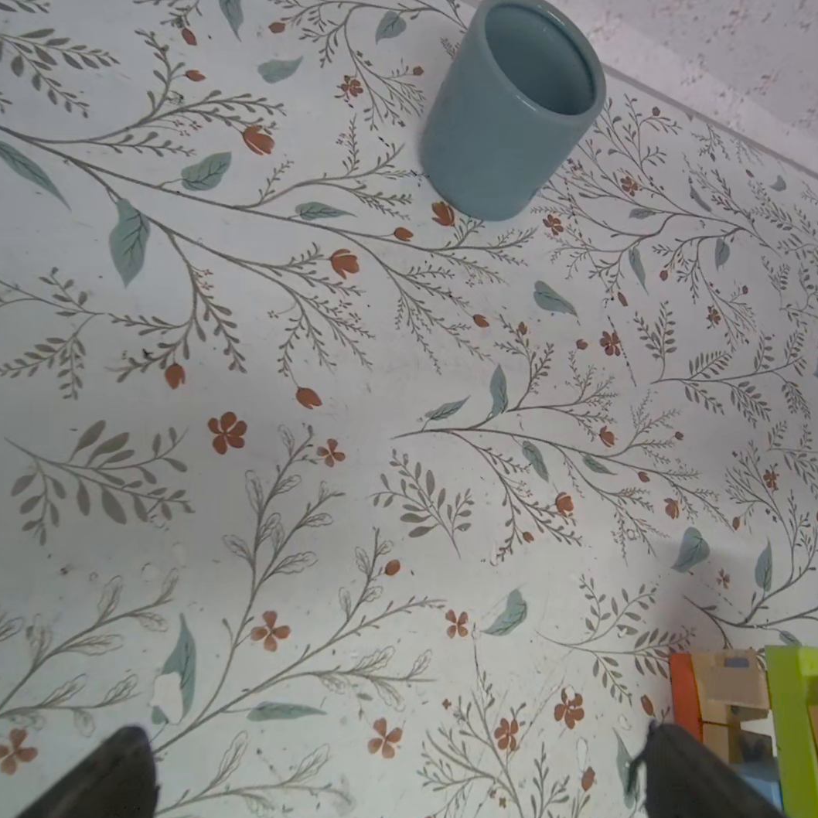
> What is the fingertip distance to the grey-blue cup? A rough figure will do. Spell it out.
twenty-six centimetres
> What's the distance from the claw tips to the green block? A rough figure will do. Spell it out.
twenty centimetres
